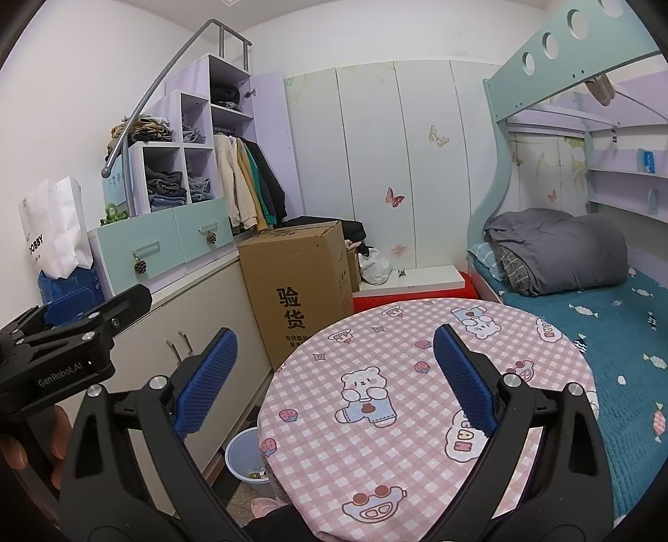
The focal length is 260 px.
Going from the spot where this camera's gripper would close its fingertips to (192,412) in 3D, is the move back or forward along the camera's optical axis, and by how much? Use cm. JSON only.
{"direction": "back", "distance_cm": 6.5}

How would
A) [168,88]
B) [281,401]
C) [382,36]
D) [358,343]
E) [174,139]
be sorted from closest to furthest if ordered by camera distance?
[281,401] < [358,343] < [174,139] < [168,88] < [382,36]

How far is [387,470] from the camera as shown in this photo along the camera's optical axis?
219 mm

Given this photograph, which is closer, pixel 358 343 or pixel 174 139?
pixel 358 343

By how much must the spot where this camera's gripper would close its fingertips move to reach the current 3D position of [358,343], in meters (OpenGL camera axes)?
(0.044, -0.140, -0.369)

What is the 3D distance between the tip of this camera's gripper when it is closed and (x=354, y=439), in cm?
25.4

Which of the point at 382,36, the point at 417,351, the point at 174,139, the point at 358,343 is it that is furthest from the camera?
the point at 382,36

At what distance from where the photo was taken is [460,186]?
1.522 meters

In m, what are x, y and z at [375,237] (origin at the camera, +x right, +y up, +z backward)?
(0.271, 0.126, -1.747)

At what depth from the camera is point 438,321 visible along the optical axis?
52.0 centimetres

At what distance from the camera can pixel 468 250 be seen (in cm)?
161.0

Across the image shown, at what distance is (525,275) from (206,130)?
1767mm

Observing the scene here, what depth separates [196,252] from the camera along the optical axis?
1.034 metres

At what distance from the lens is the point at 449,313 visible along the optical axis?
543mm

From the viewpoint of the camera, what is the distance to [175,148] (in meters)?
0.927

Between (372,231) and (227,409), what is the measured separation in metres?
1.387

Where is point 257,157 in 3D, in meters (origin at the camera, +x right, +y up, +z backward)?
(-0.485, 0.615, -1.471)

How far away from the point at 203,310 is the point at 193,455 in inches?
24.44

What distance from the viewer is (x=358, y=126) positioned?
155.1 cm

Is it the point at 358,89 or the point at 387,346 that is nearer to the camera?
the point at 387,346

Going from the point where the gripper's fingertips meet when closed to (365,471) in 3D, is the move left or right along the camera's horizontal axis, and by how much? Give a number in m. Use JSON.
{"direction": "right", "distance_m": 0.034}

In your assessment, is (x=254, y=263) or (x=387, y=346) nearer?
(x=387, y=346)

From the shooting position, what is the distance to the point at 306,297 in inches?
45.53

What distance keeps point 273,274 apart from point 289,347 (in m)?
0.411

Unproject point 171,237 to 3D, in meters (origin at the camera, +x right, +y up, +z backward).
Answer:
(-0.662, 0.074, -0.888)

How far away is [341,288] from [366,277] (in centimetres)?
42.1

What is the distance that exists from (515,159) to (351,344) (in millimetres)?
1707
